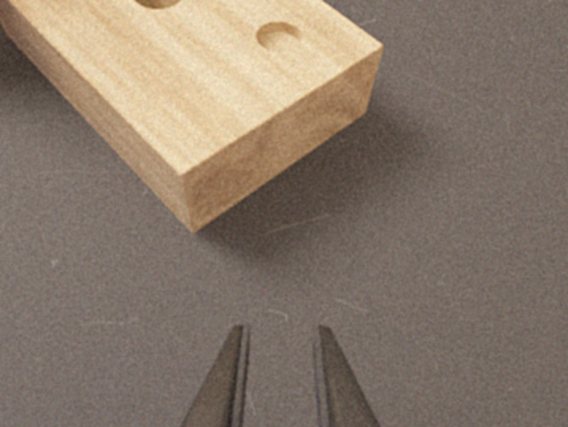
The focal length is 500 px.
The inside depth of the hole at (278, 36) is 0.5 centimetres.
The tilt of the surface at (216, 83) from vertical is 90 deg.
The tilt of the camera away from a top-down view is 33 deg.
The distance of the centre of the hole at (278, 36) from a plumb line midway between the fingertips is 12.6 centimetres.
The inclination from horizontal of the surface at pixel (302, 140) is 90 deg.
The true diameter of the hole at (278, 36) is 1.8 centimetres.
